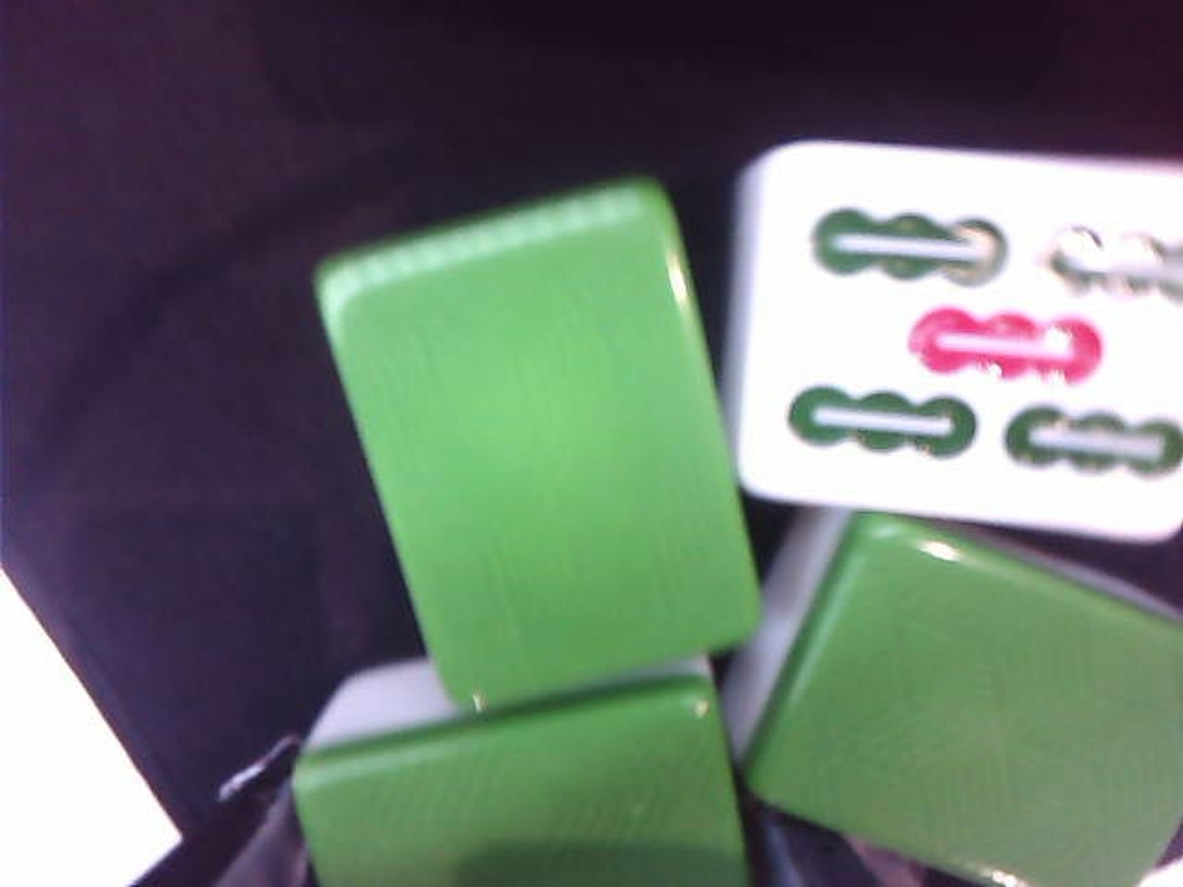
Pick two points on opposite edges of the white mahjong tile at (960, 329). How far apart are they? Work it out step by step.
Actual size ≈ 3.3 cm
Endpoints: (948, 516), (973, 154)
Size in the image = √((973 - 948)² + (516 - 154)²) = 363 px
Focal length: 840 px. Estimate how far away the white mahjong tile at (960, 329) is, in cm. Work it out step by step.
Distance = focal length × actual size / size in the image = 840 × 3.3 / 363 = 7.6 cm
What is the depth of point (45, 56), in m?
0.090
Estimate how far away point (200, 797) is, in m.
0.110
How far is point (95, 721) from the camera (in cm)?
10.9
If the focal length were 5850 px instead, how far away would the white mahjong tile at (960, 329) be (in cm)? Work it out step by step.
Distance = focal length × actual size / size in the image = 5850 × 3.3 / 363 = 53.2 cm
